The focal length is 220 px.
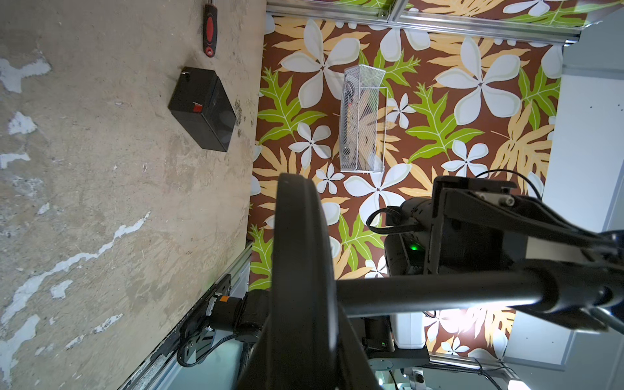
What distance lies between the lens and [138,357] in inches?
11.40

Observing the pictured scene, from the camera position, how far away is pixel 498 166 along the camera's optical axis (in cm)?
70.6

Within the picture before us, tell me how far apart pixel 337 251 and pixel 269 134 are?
0.44 meters

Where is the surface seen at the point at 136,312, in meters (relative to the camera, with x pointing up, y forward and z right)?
(-0.143, 0.276, -0.220)

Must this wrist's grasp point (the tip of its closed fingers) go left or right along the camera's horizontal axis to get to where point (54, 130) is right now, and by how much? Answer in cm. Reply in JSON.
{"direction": "left", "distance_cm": 19.8}

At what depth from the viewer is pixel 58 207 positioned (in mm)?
179

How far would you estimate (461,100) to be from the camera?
70.4 centimetres

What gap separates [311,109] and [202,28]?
16.95 inches

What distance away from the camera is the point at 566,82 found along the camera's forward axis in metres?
0.68

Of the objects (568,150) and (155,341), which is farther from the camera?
(568,150)

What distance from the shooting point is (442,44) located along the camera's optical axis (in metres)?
0.70

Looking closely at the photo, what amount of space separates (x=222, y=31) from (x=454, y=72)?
70.1 cm

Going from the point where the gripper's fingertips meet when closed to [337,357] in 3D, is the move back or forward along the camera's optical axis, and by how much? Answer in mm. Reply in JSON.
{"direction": "back", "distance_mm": 30}

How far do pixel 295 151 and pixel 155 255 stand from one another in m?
0.52

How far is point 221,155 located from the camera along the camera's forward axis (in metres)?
0.46

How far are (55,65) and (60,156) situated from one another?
0.210 feet

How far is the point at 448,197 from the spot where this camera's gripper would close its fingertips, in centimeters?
14.3

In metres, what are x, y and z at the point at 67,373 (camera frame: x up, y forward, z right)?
(-0.158, 0.202, -0.224)

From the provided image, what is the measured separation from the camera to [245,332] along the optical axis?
42.8cm

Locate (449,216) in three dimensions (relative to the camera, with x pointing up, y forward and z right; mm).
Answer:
(-18, 172, 111)

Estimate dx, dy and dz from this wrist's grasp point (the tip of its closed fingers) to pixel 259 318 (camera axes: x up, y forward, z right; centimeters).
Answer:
(-18.7, 34.1, -10.1)

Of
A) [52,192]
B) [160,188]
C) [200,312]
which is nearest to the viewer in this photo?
[52,192]

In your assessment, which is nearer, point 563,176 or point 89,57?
point 89,57

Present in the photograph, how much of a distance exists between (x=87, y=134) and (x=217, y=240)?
34.1 cm

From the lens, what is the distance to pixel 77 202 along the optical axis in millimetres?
192

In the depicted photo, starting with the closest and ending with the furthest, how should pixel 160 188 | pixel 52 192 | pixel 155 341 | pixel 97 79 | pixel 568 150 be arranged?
pixel 52 192, pixel 97 79, pixel 160 188, pixel 155 341, pixel 568 150

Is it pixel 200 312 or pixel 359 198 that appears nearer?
pixel 200 312
